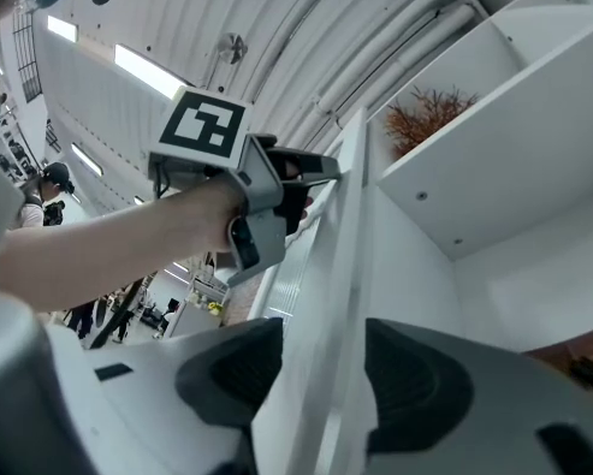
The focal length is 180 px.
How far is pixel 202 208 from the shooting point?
5.41 inches

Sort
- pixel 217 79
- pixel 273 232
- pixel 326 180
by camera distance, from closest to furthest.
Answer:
1. pixel 273 232
2. pixel 326 180
3. pixel 217 79

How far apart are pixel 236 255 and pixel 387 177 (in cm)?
19.2

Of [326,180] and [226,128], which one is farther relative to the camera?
[326,180]

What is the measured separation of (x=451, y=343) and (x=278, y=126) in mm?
1800

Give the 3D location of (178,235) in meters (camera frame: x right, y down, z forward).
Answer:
(-0.092, -0.001, 0.132)

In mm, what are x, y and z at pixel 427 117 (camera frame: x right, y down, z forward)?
(235, -221, 241)

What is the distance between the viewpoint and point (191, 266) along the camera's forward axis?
18.731ft

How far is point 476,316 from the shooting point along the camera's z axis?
0.632ft

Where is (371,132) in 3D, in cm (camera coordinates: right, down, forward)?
(14.6, -21.0, 31.1)

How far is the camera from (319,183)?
20.2cm

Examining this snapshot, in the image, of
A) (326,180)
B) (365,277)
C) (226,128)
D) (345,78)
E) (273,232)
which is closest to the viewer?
(226,128)

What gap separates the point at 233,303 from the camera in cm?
239.7

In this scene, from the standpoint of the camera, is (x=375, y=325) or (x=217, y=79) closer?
(x=375, y=325)

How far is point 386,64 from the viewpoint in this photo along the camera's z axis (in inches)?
25.19

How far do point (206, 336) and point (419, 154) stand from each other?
238 millimetres

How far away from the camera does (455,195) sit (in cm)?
17.9

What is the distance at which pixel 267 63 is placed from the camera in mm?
1058

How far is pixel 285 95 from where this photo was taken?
1250mm

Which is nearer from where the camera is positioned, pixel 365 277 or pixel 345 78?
pixel 365 277

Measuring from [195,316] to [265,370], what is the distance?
8.434 feet

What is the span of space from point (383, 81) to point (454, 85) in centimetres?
63.7

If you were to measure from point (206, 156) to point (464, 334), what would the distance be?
39.5cm
